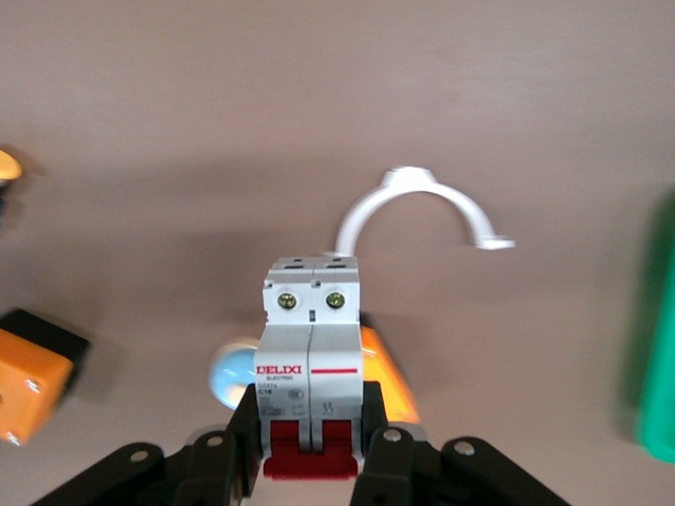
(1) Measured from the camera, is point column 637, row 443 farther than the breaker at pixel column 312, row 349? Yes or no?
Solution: yes
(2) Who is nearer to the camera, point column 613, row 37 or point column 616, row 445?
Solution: point column 613, row 37
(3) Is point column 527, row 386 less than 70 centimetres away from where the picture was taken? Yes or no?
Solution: yes
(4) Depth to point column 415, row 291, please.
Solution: 36.3 centimetres
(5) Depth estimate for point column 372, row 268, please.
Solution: 35.7 centimetres
